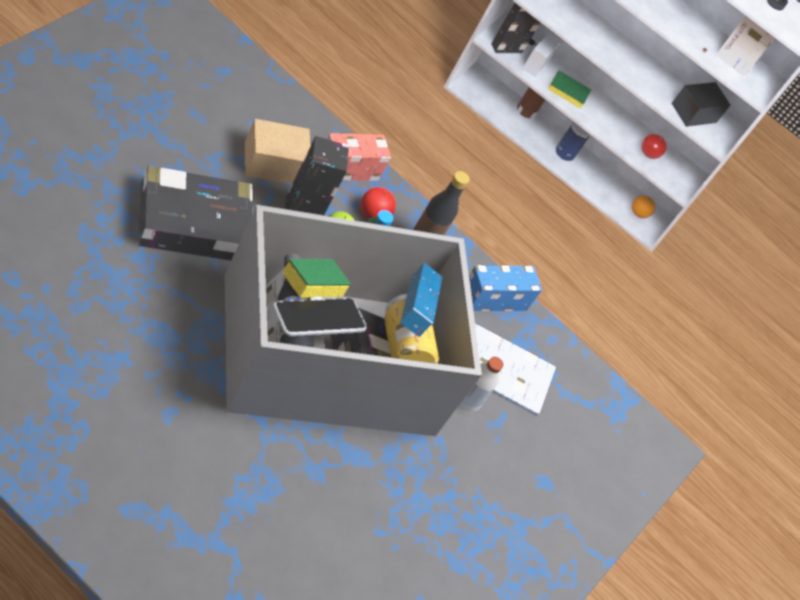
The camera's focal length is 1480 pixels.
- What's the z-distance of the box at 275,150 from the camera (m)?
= 2.92
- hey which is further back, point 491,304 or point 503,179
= point 503,179
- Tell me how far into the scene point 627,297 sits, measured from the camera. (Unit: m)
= 4.23
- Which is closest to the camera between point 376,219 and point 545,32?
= point 376,219
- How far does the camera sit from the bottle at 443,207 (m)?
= 2.87
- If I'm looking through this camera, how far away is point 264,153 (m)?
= 2.90
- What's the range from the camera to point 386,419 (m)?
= 2.69
